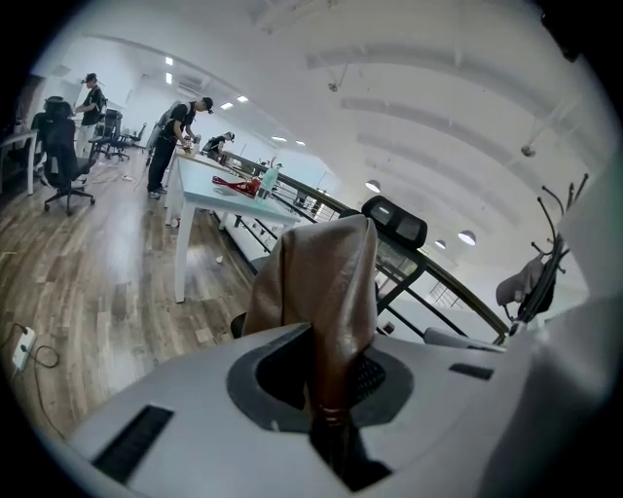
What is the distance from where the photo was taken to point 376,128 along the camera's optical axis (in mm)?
2980

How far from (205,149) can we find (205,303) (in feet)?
11.766

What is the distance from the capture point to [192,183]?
0.578m

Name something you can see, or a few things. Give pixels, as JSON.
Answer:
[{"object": "bag", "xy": [326, 293]}]

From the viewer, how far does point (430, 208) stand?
3903 millimetres

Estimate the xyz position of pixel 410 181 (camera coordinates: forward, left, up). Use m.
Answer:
(3.742, -2.954, 2.073)

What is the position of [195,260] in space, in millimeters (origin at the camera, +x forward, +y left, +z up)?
(1111, 1057, -96)

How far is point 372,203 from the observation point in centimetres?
70.3

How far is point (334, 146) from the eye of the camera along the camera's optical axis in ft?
12.416

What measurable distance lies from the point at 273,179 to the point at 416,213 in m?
5.379

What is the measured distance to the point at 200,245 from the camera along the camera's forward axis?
130.3cm

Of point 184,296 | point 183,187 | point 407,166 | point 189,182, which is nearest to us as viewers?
point 183,187

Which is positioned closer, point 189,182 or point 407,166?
point 189,182

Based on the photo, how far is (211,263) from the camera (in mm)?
1212

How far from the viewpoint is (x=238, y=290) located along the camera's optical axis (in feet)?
3.747

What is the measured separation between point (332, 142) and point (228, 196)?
13.798 ft

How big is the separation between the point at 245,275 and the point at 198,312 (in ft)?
1.973

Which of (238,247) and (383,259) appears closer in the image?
(383,259)
